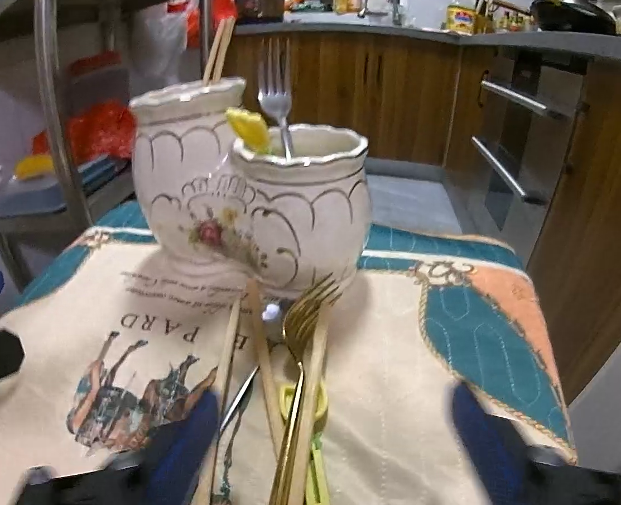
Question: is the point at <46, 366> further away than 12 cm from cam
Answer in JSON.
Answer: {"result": true}

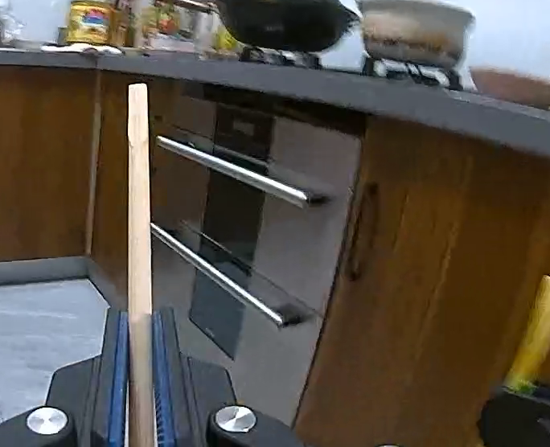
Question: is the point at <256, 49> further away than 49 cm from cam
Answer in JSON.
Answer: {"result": true}

